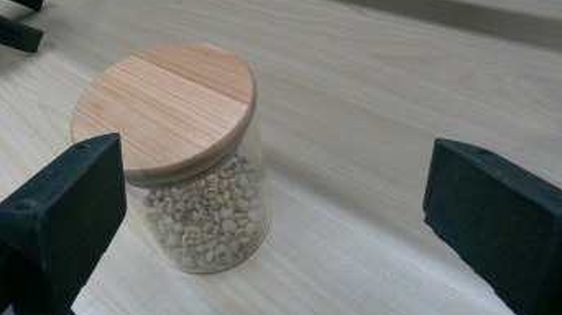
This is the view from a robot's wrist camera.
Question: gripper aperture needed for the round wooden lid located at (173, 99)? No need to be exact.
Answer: 6 cm

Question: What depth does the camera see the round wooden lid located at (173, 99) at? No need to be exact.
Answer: 13 cm

